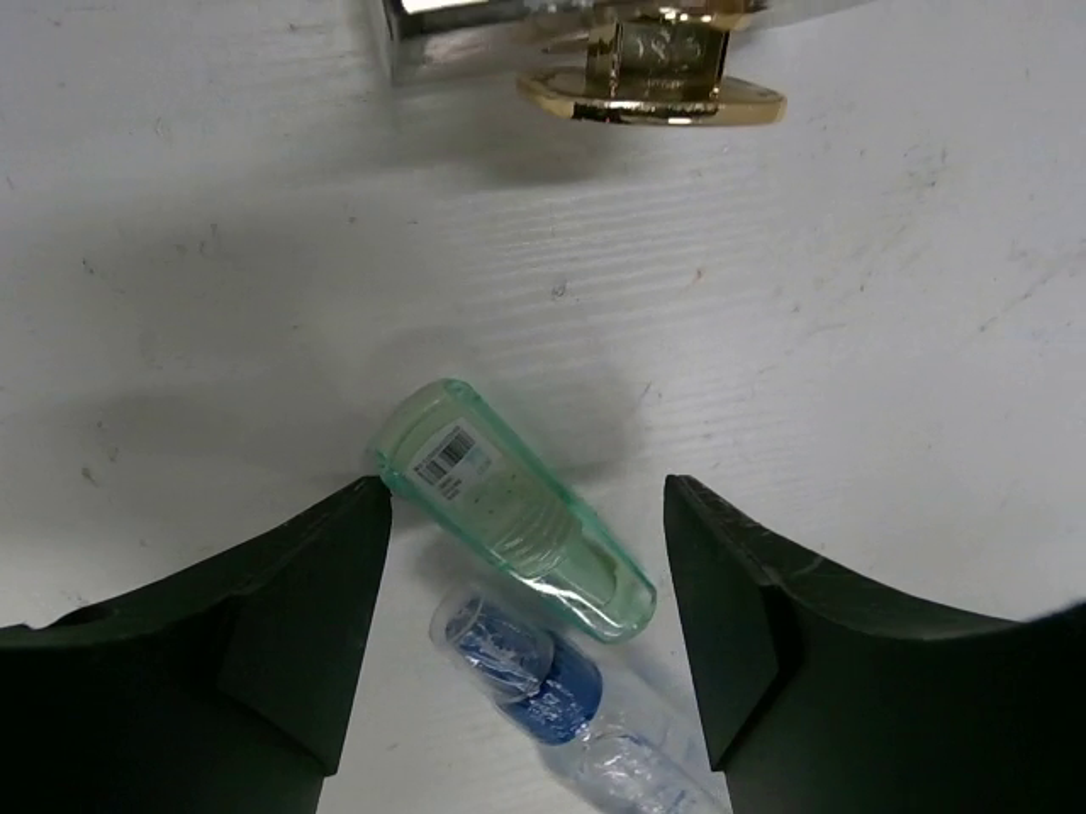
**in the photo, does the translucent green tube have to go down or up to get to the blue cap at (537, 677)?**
down

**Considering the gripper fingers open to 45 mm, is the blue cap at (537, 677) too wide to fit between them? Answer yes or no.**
no

